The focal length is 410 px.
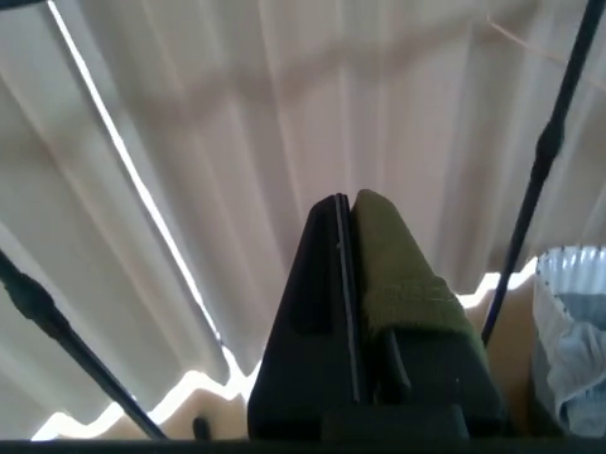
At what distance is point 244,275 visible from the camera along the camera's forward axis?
977mm

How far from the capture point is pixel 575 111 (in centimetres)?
89.6

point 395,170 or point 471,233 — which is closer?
point 395,170

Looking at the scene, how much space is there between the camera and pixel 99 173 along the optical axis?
68.5 cm

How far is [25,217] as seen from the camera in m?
0.70

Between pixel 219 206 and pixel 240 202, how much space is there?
0.160 feet

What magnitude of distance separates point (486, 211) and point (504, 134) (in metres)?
0.23

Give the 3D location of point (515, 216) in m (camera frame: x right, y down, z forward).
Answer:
(0.575, -0.030, 1.088)

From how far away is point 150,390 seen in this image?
1.15 m

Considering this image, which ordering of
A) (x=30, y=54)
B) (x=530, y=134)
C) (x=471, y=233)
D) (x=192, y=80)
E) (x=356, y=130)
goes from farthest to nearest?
1. (x=471, y=233)
2. (x=530, y=134)
3. (x=356, y=130)
4. (x=192, y=80)
5. (x=30, y=54)

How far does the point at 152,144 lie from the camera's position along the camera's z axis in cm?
67.7

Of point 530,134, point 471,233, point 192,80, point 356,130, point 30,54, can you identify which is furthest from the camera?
point 471,233

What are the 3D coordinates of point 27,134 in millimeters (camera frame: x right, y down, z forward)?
(-422, -142, 640)

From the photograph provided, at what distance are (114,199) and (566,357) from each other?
0.84 meters

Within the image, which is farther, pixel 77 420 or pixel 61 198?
pixel 77 420

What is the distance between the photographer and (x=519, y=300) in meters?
1.28

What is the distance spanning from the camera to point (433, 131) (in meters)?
0.81

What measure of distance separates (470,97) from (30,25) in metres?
0.71

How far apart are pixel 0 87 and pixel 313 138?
0.48 meters

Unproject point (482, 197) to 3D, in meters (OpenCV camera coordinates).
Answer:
(0.438, -0.073, 0.984)

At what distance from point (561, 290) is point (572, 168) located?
1.122 ft

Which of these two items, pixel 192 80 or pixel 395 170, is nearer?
pixel 192 80

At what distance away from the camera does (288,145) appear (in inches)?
30.54
